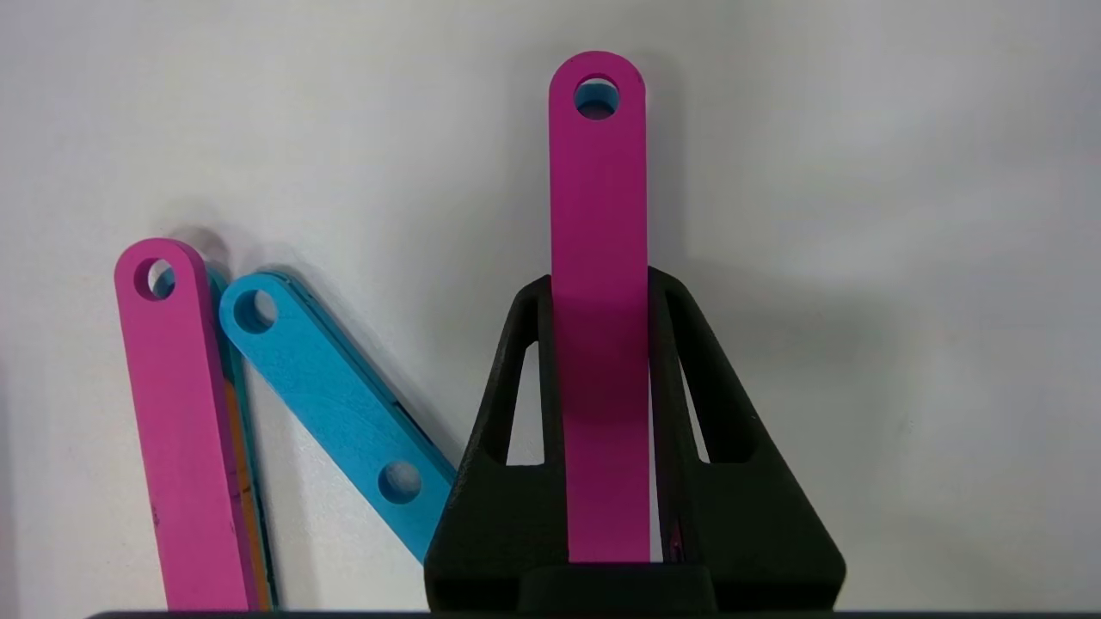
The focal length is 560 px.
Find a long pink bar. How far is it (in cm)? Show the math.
Position in the image: (598, 147)
Opposite edges: (553, 307), (647, 306)
Span in pixels = sqrt((647 - 553)^2 + (307 - 306)^2) = 94 px
Real span: about 1.9 cm
Distance = focal length * real span / span in pixels = 560 * 1.9 / 94 = 11.3 cm
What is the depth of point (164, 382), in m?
0.12
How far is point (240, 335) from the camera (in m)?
0.13
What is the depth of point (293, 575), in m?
0.14
